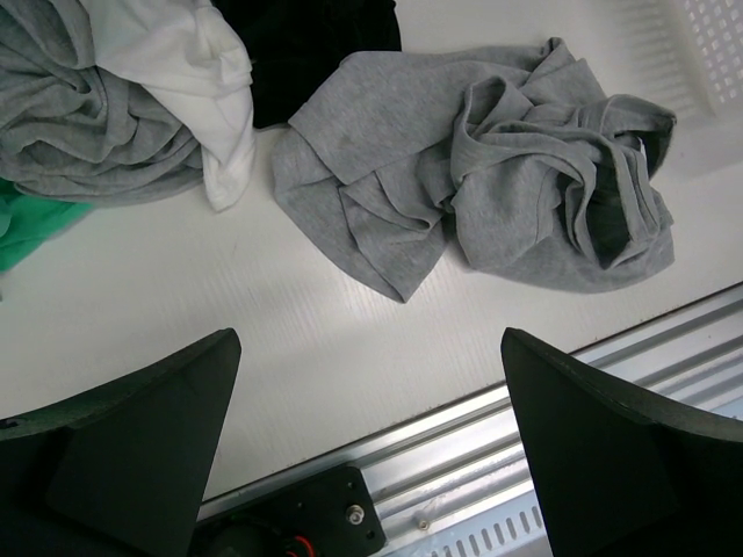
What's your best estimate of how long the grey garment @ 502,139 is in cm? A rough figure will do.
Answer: 28
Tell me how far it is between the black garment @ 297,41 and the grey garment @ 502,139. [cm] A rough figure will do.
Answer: 17
